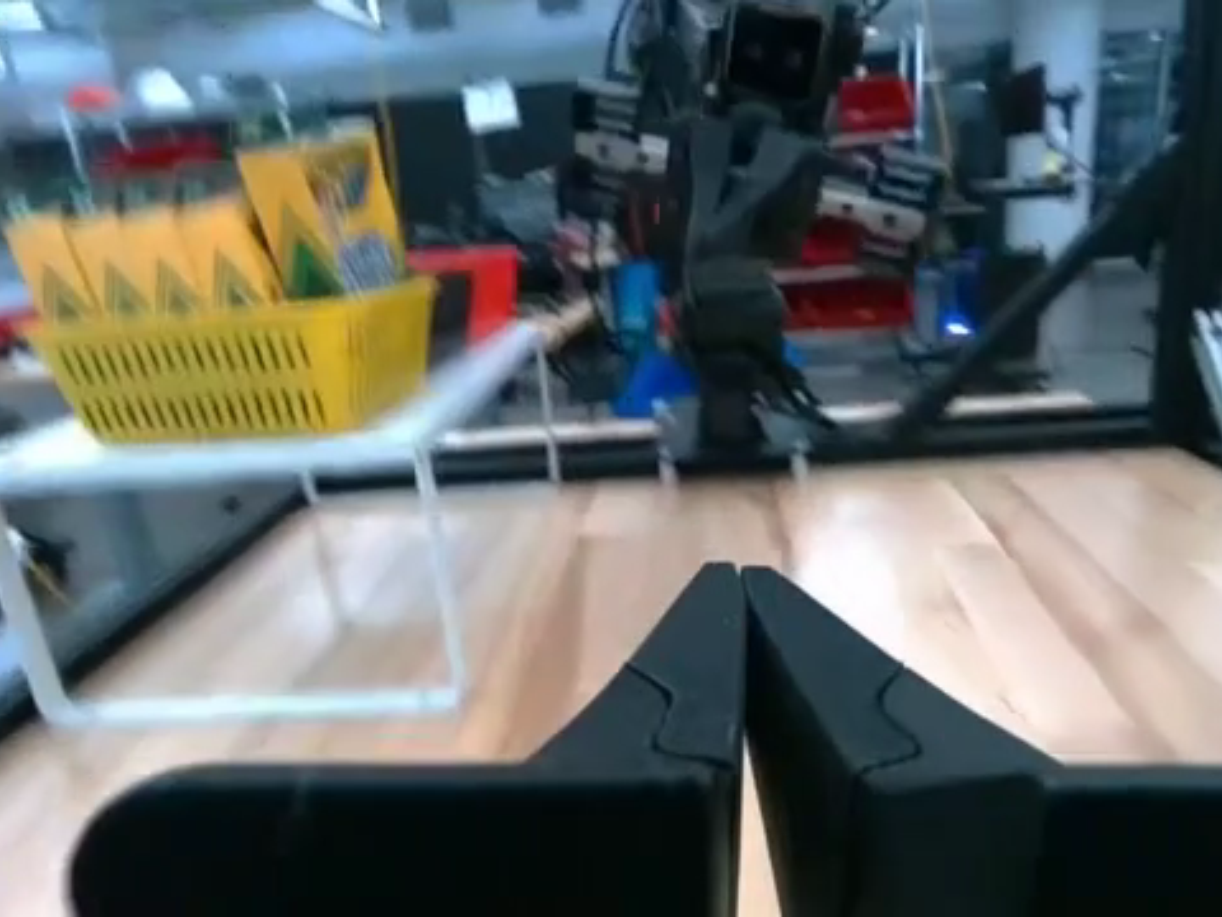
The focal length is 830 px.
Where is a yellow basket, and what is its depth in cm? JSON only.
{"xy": [299, 368], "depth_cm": 35.1}
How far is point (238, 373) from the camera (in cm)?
35.4
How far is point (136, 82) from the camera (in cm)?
391.1
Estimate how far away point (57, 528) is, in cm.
282.4
